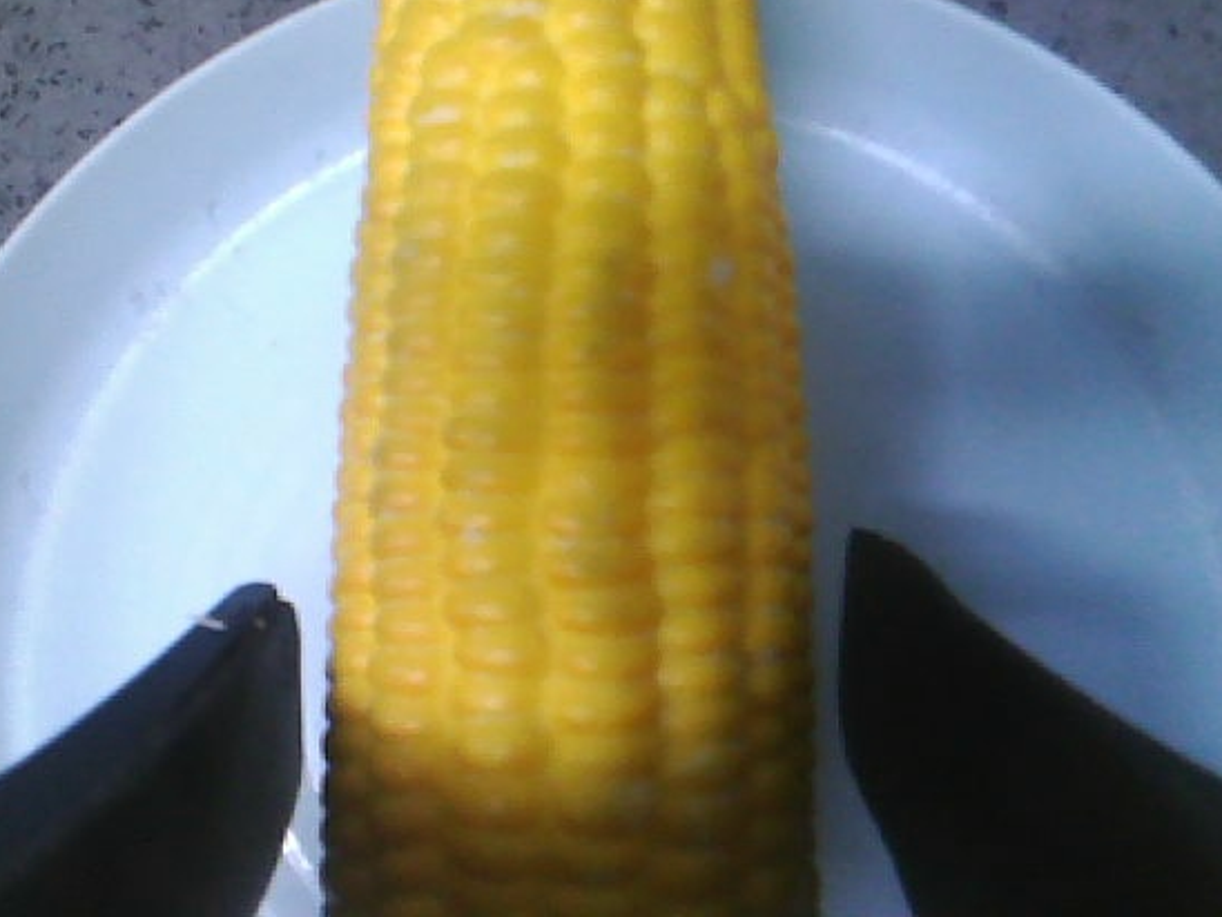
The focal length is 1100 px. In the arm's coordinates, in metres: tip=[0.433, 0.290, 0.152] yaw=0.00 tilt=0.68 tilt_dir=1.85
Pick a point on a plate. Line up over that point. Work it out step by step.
Plate: at (1040, 297)
Going straight down, the gripper lands at: (583, 657)
Error right in the image ≈ 0.054 m
Error up in the image ≈ 0.043 m
Image right, in the arm's axes = (cos(yaw), sin(yaw)) = (cos(0.00), sin(0.00)) = (1.000, 0.000)
Image up, in the arm's axes = (-sin(yaw), cos(yaw)) = (0.000, 1.000)
Move = error right × image right + error up × image up = 0.054 × (1.000, 0.000) + 0.043 × (0.000, 1.000) = (0.054, 0.043) m
New position = tip + move = (0.433, 0.290) + (0.054, 0.043) = (0.487, 0.333) m
Distance to move = √(0.054² + 0.043²) = 0.069 m
Lined up before moving (within 0.02 m)? 0.069 ≥ 0.02, so no
